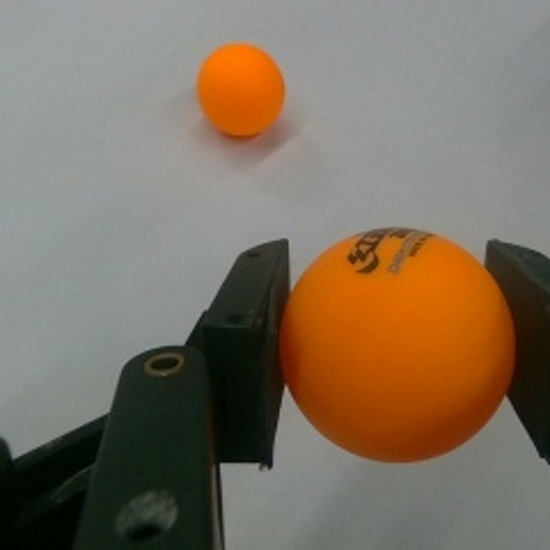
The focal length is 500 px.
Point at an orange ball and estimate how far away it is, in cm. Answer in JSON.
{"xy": [399, 338], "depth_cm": 7.8}
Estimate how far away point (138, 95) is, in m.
0.246
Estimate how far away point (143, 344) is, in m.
0.185
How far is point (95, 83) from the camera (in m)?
0.247
